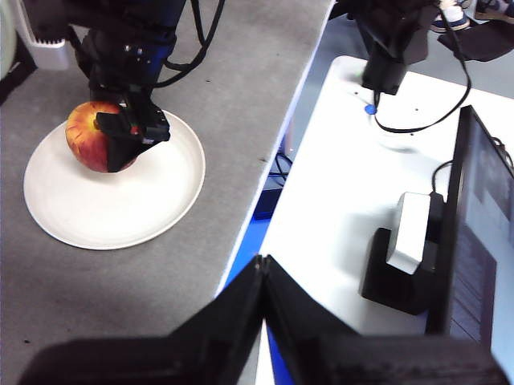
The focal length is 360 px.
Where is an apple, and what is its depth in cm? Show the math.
Position in the image: (88, 143)
Edge pixels: (84, 165), (96, 101)
Size in the image = sqrt((96 - 84)**2 + (165 - 101)**2) = 65 px
Real size ~ 7.0 cm
Depth = focal length * real size / size in the image = 360 * 7.0 / 65 = 38.8 cm
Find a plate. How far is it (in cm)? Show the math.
Position in the image: (88, 208)
Edge pixels: (24, 192), (204, 173)
Size in the image = sqrt((204 - 24)**2 + (192 - 173)**2) = 181 px
Real size ~ 19.6 cm
Depth = focal length * real size / size in the image = 360 * 19.6 / 181 = 39.0 cm
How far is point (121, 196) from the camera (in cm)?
43.1
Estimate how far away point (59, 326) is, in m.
0.363
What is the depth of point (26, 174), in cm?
41.3
